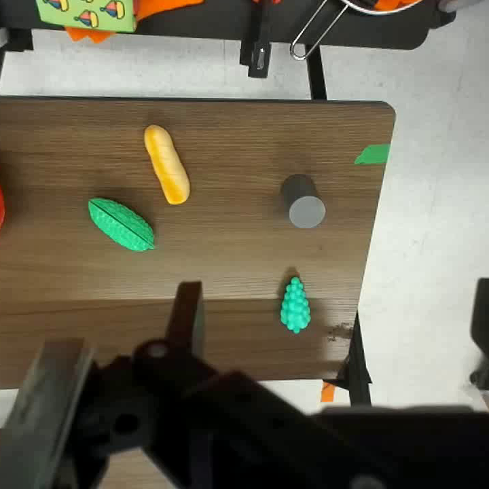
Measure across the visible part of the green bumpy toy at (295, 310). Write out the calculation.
Real size ≈ 8.2 cm
Edges: (295, 277), (295, 333)
Apparent size = 333 − 277 = 56 px
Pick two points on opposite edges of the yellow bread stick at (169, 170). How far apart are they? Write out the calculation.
Real size ≈ 9.9 cm
Edges: (150, 125), (182, 202)
Apparent size = √((182 − 150)² + (202 − 125)²) = 83 px
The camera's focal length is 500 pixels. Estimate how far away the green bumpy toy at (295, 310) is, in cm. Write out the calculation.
Depth = focal length × real size ÷ apparent size = 500 × 8.2 ÷ 56 = 73.2 cm
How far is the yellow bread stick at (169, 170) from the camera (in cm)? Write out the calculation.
Depth = focal length × real size ÷ apparent size = 500 × 9.9 ÷ 83 = 59.6 cm
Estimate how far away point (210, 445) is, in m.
0.098
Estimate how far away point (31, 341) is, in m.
0.721
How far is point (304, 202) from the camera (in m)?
0.587
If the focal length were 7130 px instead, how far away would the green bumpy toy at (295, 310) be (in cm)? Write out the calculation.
Depth = focal length × real size ÷ apparent size = 7130 × 8.2 ÷ 56 = 1044.0 cm
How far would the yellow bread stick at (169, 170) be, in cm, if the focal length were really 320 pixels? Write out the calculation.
Depth = focal length × real size ÷ apparent size = 320 × 9.9 ÷ 83 = 38.2 cm
